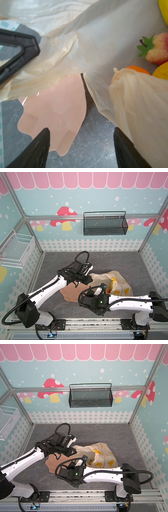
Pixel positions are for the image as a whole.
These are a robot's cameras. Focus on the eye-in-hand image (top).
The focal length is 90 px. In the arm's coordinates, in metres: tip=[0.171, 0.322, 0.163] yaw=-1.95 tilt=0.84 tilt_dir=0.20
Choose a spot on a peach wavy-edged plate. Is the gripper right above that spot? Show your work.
Peach wavy-edged plate: at (57, 104)
Going straight down, the gripper lands at: (114, 115)
Gap right in the image ≈ -0.175 m
Gap up in the image ≈ 0.022 m
Image right, in the arm's axes = (cos(yaw), sin(yaw)) = (cos(-1.95), sin(-1.95)) = (-0.370, -0.929)
Image up, in the arm's axes = (-sin(yaw), cos(yaw)) = (0.929, -0.370)
Move = gap right · image right + gap up · image up = -0.175 · (-0.370, -0.929) + 0.022 · (0.929, -0.370) = (0.085, 0.154) m
Target = tip + move = (0.171, 0.322) + (0.085, 0.154) = (0.256, 0.476) m
Length of the move = √(0.085² + 0.154²) = 0.176 m
Lined up (within 0.02 m)? 0.176 ≥ 0.02, so no
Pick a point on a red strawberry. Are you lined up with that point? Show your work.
Red strawberry: at (164, 48)
Going straight down, the gripper lands at: (114, 115)
Gap right in the image ≈ 0.097 m
Gap up in the image ≈ 0.105 m
Image right, in the arm's axes = (cos(yaw), sin(yaw)) = (cos(-1.95), sin(-1.95)) = (-0.370, -0.929)
Image up, in the arm's axes = (-sin(yaw), cos(yaw)) = (0.929, -0.370)
Move = gap right · image right + gap up · image up = 0.097 · (-0.370, -0.929) + 0.105 · (0.929, -0.370) = (0.062, -0.129) m
Target = tip + move = (0.171, 0.322) + (0.062, -0.129) = (0.233, 0.193) m
Length of the move = √(0.062² + (-0.129)²) = 0.143 m
Lined up (within 0.02 m)? 0.143 ≥ 0.02, so no
